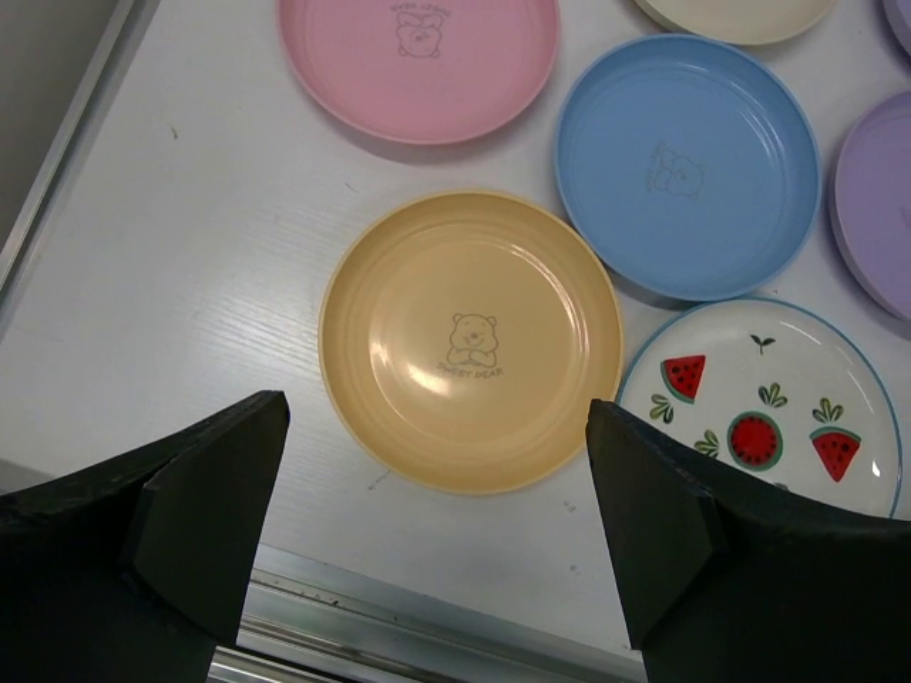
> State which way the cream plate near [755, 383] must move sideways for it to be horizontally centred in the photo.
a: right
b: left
b
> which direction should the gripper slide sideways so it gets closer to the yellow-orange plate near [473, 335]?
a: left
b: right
b
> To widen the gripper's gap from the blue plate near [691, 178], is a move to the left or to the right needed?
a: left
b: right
a
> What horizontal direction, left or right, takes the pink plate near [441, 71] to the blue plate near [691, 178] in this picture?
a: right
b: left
a
